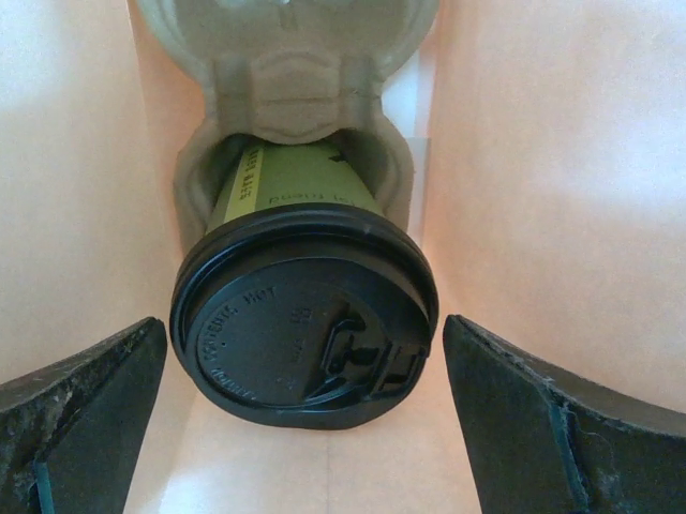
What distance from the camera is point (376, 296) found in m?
0.120

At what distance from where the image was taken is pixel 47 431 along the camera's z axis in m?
0.077

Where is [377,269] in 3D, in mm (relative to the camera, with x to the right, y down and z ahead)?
(9, 3, 117)

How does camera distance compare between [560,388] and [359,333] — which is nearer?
[560,388]

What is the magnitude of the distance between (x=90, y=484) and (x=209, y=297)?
4.8 cm

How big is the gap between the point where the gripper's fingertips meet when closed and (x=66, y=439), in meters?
0.077

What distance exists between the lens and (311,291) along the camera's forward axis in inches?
4.64

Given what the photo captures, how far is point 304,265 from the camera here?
114mm

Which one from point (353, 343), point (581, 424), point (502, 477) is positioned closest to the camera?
point (581, 424)

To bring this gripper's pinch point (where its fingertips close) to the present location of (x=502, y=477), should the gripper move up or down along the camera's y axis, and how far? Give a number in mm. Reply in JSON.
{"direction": "down", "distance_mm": 28}

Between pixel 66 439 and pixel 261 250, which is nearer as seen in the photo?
pixel 66 439

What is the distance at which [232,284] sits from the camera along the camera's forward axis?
0.375ft

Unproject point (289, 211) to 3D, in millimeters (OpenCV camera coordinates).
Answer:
(-14, -12, 120)

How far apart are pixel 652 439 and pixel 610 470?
0.011m

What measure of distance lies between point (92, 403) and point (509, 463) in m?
0.090

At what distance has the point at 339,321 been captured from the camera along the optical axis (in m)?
0.123

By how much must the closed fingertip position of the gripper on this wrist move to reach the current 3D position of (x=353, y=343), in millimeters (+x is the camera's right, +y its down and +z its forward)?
(15, 2, -22)

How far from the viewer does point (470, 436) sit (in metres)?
0.126

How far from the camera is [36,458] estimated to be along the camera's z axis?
75 millimetres

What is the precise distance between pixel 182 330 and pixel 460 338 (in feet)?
0.257

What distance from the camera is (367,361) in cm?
13.0

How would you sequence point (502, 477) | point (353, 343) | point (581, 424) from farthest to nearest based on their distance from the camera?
1. point (353, 343)
2. point (502, 477)
3. point (581, 424)

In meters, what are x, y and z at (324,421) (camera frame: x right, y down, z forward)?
(-0.006, 0.050, 0.140)

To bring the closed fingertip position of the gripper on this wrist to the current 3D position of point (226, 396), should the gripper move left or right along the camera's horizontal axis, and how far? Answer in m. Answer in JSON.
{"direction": "left", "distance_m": 0.022}

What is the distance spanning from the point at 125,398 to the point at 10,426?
0.142 feet

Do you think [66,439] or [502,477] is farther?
[502,477]

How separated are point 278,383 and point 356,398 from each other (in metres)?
0.023
